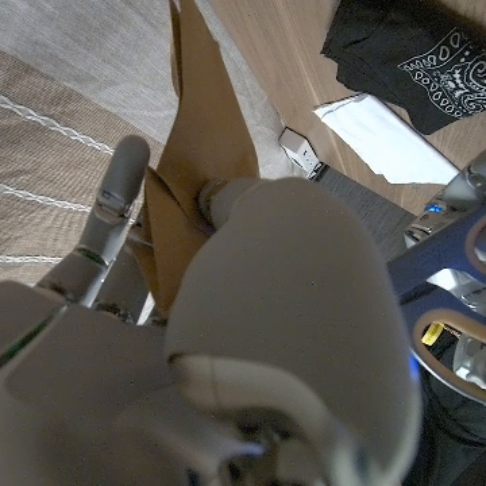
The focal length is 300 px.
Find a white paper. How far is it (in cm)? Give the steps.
Pixel: (392, 147)
Opposite edges: (338, 101), (430, 182)
Span in the image = sqrt((430 - 338)^2 + (182 - 101)^2) = 123 px
True span ≈ 21.5 cm
Depth = focal length * true span / span in the image = 300 * 21.5 / 123 = 52.4 cm
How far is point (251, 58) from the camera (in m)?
0.582
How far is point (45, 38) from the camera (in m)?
0.369
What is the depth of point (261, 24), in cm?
44.8
